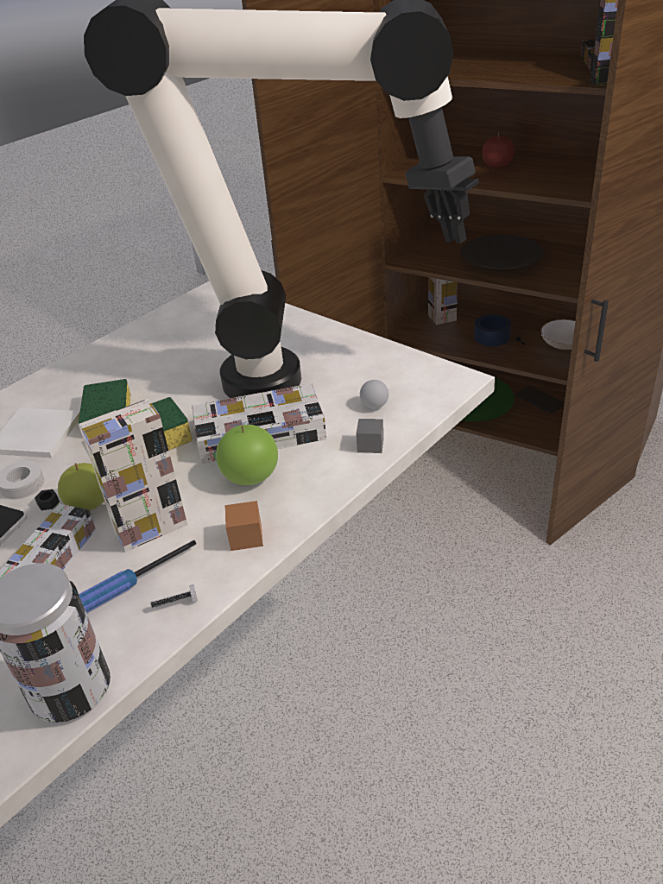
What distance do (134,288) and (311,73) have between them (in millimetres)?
2533

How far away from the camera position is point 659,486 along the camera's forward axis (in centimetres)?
212.8

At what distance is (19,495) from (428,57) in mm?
755

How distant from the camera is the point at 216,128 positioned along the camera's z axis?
16.814ft

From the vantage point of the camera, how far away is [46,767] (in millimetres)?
744

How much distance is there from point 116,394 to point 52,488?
0.186 meters

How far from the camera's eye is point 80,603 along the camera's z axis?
0.740m

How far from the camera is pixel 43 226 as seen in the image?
13.025 ft

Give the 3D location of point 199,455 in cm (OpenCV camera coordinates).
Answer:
(-18.5, 1.9, 110.1)

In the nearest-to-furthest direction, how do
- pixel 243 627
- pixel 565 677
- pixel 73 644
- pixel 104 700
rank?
pixel 73 644, pixel 104 700, pixel 565 677, pixel 243 627

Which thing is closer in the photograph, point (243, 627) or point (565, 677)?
point (565, 677)

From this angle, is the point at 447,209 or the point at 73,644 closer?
the point at 73,644

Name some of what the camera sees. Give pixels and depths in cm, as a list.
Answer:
- box [264,411]: 110.5 cm

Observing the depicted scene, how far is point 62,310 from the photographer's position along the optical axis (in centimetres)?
321.8

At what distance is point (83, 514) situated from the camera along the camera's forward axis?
96.6cm

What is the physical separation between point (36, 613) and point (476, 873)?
3.452 feet

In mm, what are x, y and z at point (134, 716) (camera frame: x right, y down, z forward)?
(-424, 588, 1682)

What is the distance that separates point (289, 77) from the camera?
94.9cm
